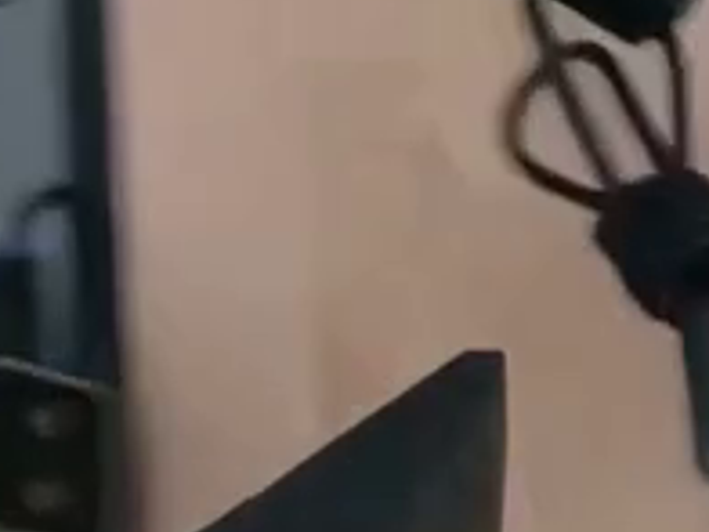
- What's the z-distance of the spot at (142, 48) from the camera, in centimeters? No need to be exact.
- Approximately 38 cm
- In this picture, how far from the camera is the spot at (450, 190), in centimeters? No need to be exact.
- Approximately 31 cm
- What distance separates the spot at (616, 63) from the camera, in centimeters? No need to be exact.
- Approximately 29 cm
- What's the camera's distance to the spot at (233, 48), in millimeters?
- Approximately 365 mm
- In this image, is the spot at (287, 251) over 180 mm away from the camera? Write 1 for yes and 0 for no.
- 1
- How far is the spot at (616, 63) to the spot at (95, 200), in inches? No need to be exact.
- Approximately 6 in
